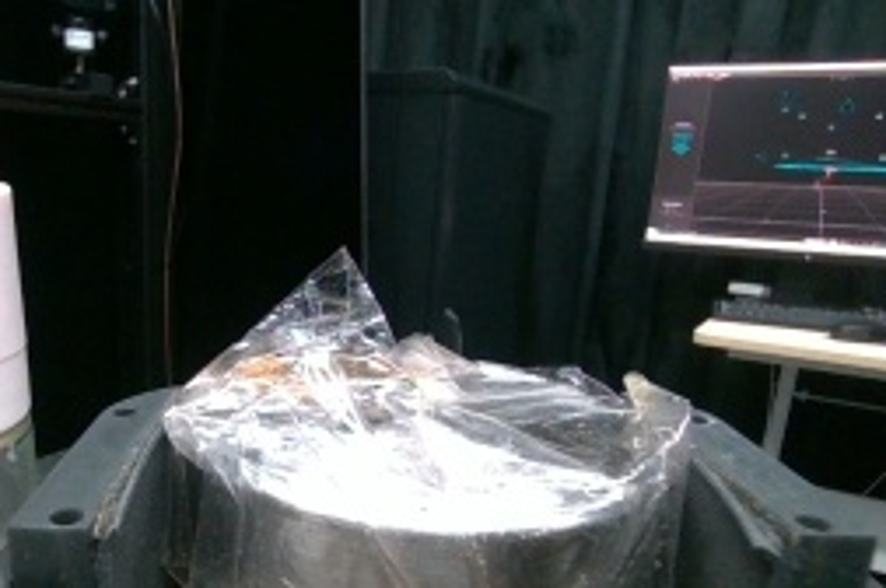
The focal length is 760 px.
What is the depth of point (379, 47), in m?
2.098
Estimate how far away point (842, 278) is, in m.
1.508
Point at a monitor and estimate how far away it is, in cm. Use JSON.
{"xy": [870, 159], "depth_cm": 138.6}
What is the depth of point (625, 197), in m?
1.853
